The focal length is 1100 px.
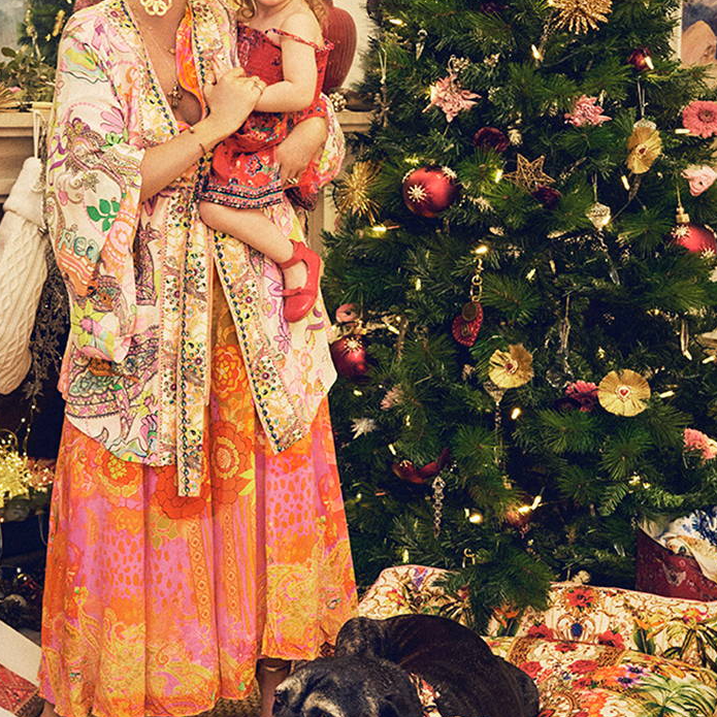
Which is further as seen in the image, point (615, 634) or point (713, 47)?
point (713, 47)

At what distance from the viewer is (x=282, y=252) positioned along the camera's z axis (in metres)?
2.12

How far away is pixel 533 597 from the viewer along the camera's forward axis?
95.3 inches

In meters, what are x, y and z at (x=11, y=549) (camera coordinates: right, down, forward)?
(-0.94, 0.52, 3.00)

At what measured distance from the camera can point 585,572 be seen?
2.64m

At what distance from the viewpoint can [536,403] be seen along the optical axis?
2.53 metres

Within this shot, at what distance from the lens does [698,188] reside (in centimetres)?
247

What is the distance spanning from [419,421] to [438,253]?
39 centimetres

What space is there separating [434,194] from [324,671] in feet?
3.97

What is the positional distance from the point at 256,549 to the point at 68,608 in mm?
380

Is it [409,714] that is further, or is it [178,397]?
[178,397]

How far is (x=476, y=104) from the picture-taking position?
248cm

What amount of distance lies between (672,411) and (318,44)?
116 centimetres

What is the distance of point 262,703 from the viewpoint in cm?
235

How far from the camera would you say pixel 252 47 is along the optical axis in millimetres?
2098

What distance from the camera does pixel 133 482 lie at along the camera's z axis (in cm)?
208

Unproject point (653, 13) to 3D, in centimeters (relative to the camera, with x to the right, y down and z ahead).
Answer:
(66, -77, 245)

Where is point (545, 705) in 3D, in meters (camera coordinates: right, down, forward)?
(0.35, 0.65, 2.09)

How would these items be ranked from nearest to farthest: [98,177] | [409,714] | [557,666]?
[409,714], [98,177], [557,666]

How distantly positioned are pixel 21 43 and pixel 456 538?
1696mm

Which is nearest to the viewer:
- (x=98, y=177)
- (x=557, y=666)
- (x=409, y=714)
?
(x=409, y=714)

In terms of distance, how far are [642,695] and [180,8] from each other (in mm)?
1532
